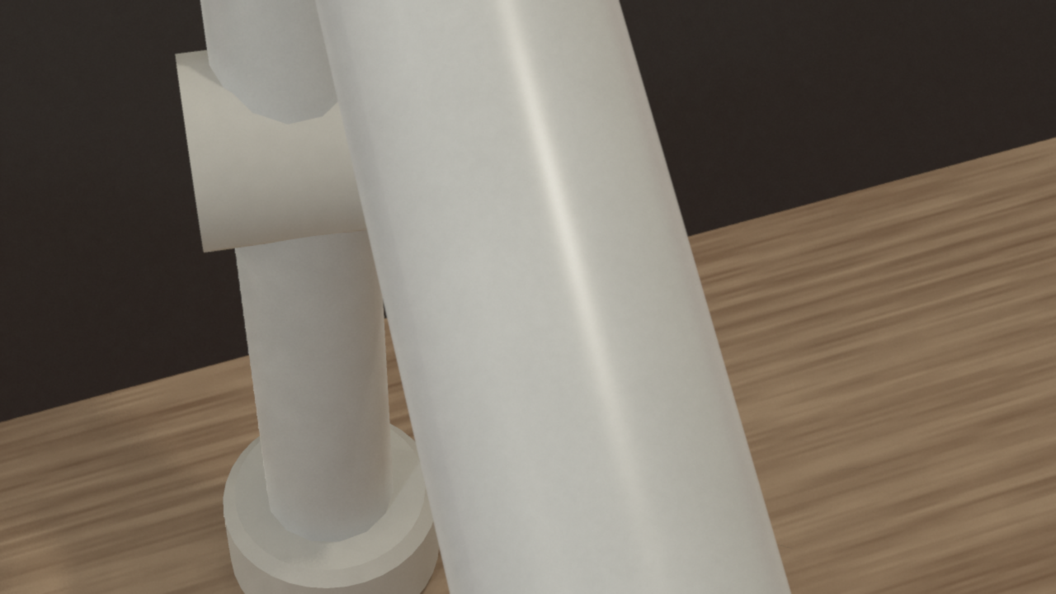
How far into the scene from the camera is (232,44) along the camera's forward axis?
544 mm

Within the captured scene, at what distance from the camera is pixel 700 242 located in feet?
2.677

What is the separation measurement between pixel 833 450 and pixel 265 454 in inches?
8.01

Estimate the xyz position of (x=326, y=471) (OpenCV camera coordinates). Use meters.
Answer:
(-0.060, 0.052, 0.659)

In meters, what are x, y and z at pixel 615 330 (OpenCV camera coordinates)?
(0.010, 0.004, 0.260)

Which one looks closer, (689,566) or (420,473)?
(689,566)

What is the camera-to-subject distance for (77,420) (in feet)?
2.494

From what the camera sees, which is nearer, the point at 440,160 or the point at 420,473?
the point at 440,160

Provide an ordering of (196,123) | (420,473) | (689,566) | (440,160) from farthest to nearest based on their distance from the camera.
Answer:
(420,473)
(196,123)
(440,160)
(689,566)

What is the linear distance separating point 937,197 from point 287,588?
30.0cm

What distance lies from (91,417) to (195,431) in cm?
3.6

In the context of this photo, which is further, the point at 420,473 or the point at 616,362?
the point at 420,473

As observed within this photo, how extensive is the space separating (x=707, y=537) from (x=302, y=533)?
1.467 ft

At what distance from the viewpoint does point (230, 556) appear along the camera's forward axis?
0.718 m

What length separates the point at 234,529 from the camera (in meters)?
0.694

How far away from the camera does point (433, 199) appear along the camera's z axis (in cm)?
27.0

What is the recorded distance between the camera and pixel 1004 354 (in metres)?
0.785

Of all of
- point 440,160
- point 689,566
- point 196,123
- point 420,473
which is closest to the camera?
point 689,566

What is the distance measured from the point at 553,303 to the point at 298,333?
355 millimetres

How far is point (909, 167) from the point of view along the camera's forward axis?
1.421 meters

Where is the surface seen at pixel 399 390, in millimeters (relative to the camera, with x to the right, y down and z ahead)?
(-45, 33, 770)

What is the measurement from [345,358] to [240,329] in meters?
0.694

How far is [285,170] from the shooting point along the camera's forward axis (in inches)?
21.80
